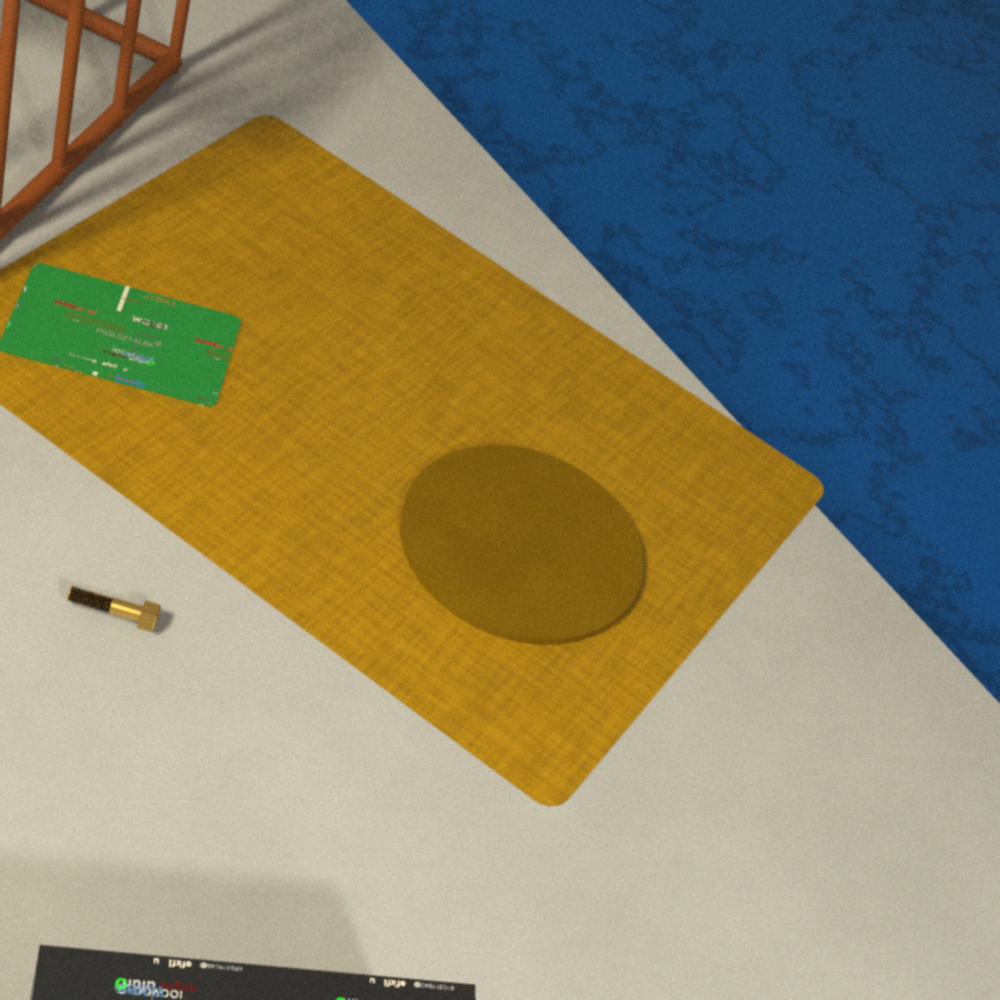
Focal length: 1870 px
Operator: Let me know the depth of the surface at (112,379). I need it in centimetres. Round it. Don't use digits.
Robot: Seventy-three centimetres
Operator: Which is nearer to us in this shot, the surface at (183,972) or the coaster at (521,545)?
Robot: The surface at (183,972)
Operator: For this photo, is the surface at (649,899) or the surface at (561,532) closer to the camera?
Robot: The surface at (649,899)
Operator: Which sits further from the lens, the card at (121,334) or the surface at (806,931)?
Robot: The card at (121,334)
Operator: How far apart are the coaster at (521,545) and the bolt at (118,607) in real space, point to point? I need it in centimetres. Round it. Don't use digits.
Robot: Sixteen centimetres
